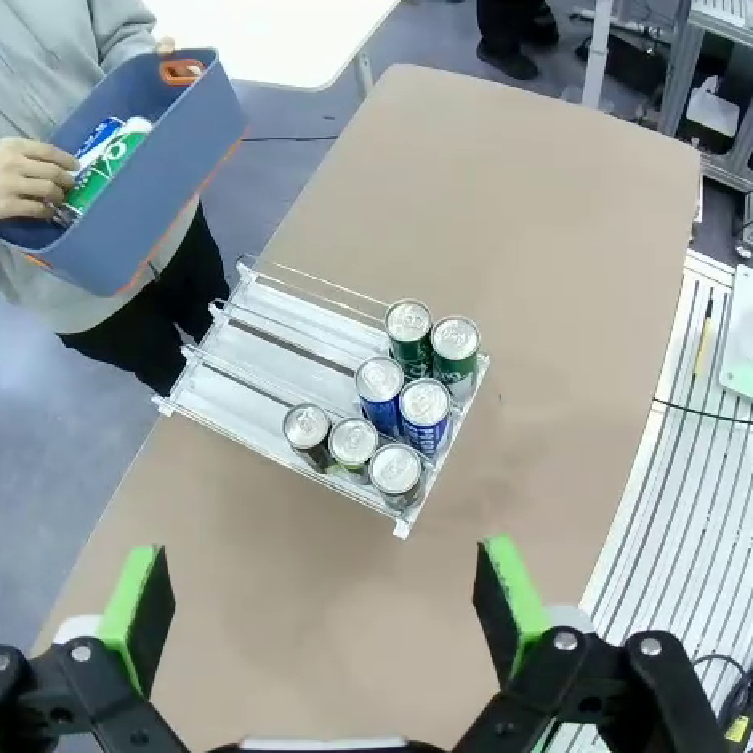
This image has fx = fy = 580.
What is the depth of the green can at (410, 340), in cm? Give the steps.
Physical size ≈ 4.3 cm
Edges: (390, 340), (430, 340)
Size in pixels = 430 - 390 = 40 px
Depth = focal length × physical size / size in pixels = 580 × 4.3 / 40 = 62.4 cm
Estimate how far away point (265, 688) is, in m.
0.615
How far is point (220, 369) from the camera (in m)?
0.788
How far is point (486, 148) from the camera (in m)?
0.864
